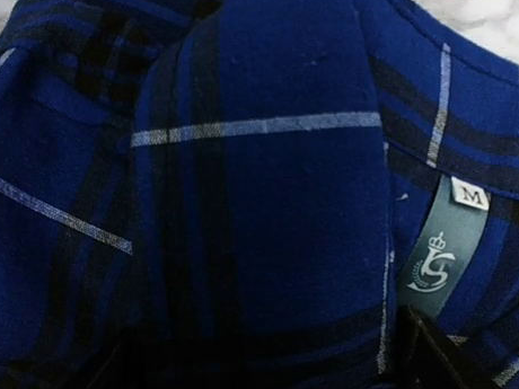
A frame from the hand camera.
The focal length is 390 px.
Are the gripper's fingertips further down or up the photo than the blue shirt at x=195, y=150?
down

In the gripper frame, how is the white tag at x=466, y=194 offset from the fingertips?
right: 2.0 inches; up: 1.5 inches; forward: 0.5 inches

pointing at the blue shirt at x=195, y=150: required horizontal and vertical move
left: 0.6 inches; up: 2.1 inches

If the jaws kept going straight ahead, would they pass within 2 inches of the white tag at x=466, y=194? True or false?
false

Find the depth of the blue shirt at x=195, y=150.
about 3.0 inches

